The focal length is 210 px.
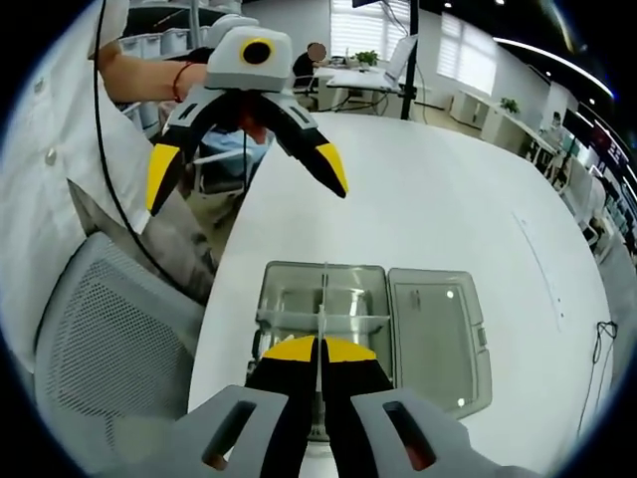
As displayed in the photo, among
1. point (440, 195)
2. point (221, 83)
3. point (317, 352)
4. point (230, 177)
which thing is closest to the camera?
point (317, 352)

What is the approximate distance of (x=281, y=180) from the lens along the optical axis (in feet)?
1.196

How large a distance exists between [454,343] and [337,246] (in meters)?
0.185

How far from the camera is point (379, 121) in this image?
0.576 meters

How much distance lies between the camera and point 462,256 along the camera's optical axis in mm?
260

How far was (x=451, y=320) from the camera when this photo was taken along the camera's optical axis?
0.182 m

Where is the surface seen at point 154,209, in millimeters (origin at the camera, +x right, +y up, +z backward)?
(-105, 22, -104)

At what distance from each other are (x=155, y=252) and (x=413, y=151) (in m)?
0.550

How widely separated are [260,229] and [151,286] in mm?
169

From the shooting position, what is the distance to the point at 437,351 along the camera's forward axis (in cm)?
16.4

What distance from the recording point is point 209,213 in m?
1.345

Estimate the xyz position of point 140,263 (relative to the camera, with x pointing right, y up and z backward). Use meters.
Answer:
(-0.183, -0.020, -0.159)

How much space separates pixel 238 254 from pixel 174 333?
0.133 meters

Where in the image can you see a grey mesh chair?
(109, 328)

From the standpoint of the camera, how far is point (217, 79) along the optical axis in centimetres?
12.4

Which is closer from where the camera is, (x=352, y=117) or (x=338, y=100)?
(x=352, y=117)

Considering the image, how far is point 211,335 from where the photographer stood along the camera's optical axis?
0.197 metres

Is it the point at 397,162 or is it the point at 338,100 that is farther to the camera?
the point at 338,100

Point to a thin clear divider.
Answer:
[321,300]
